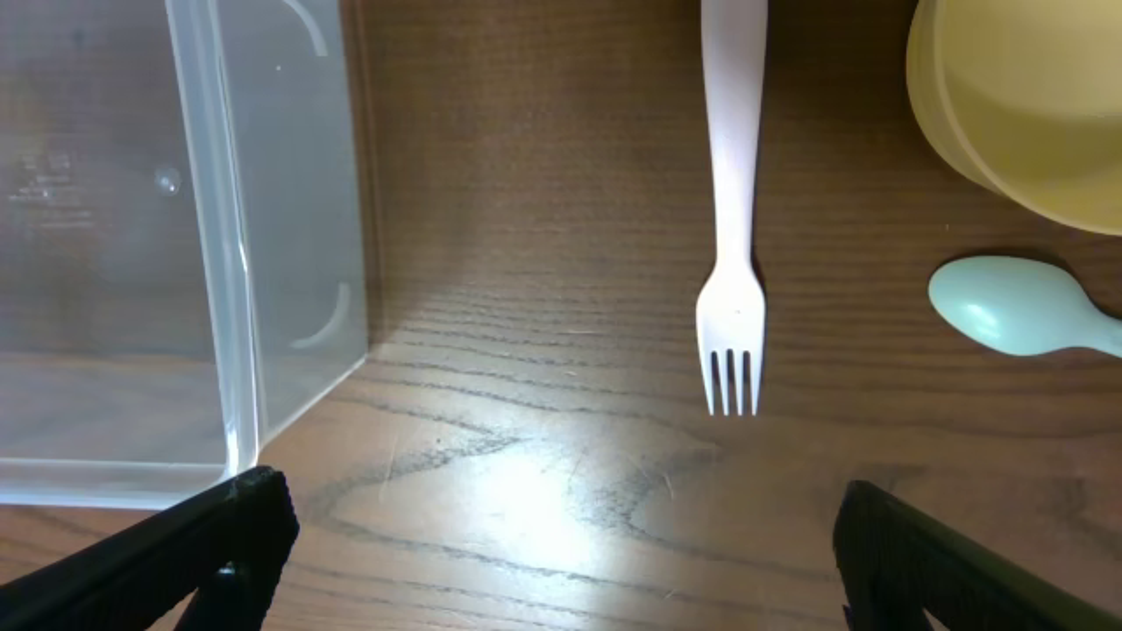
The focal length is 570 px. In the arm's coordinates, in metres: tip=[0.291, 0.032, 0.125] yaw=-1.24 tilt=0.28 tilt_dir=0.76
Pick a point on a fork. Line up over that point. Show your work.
Fork: pixel (730, 69)
Spot straight below the gripper: (597, 340)
Offset right in the image ~ 0.045 m
Offset up in the image ~ 0.101 m
Image right, in the arm's axes = (cos(yaw), sin(yaw)) = (cos(-1.24), sin(-1.24)) = (0.325, -0.946)
Image up, in the arm's axes = (-sin(yaw), cos(yaw)) = (0.946, 0.325)
Move = offset right * image right + offset up * image up = 0.045 * (0.325, -0.946) + 0.101 * (0.946, 0.325) = (0.110, -0.010) m
New position = tip + move = (0.291, 0.032) + (0.110, -0.010) = (0.401, 0.022) m
Length of the move = sqrt(0.110**2 + (-0.010)**2) = 0.110 m
Lined up already (within 0.02 m)? 0.110 >= 0.02, so no
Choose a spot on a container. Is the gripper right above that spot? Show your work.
Container: pixel (184, 300)
Spot straight below the gripper: (597, 340)
Offset right in the image ~ -0.185 m
Offset up in the image ~ 0.011 m
Image right, in the arm's axes = (cos(yaw), sin(yaw)) = (cos(-1.24), sin(-1.24)) = (0.325, -0.946)
Image up, in the arm's axes = (-sin(yaw), cos(yaw)) = (0.946, 0.325)
Move = offset right * image right + offset up * image up = -0.185 * (0.325, -0.946) + 0.011 * (0.946, 0.325) = (-0.050, 0.179) m
New position = tip + move = (0.291, 0.032) + (-0.050, 0.179) = (0.241, 0.211) m
Length of the move = sqrt((-0.050)**2 + 0.179**2) = 0.186 m
Lined up (within 0.02 m)? 0.186 >= 0.02, so no
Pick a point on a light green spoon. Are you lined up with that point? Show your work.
Light green spoon: pixel (1010, 300)
Spot straight below the gripper: (597, 340)
Offset right in the image ~ 0.146 m
Offset up in the image ~ 0.022 m
Image right, in the arm's axes = (cos(yaw), sin(yaw)) = (cos(-1.24), sin(-1.24)) = (0.325, -0.946)
Image up, in the arm's axes = (-sin(yaw), cos(yaw)) = (0.946, 0.325)
Move = offset right * image right + offset up * image up = 0.146 * (0.325, -0.946) + 0.022 * (0.946, 0.325) = (0.068, -0.131) m
New position = tip + move = (0.291, 0.032) + (0.068, -0.131) = (0.359, -0.099) m
Length of the move = sqrt(0.068**2 + (-0.131)**2) = 0.148 m
Lined up (within 0.02 m)? 0.148 >= 0.02, so no
